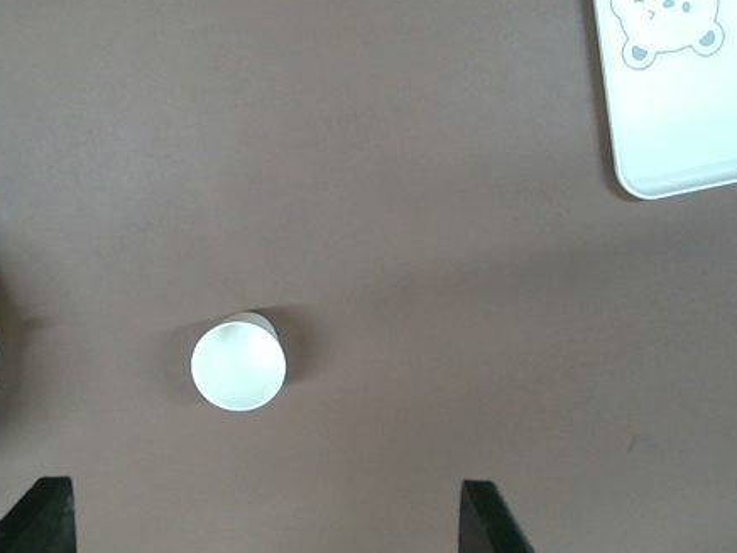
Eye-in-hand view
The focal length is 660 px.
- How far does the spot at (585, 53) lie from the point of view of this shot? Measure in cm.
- 60 cm.
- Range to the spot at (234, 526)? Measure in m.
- 0.65 m.
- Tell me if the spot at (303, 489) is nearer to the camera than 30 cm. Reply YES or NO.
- NO.
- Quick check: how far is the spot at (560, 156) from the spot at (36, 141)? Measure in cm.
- 48 cm.
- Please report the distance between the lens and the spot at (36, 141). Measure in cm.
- 57 cm.
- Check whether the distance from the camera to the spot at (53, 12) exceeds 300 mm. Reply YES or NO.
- YES.
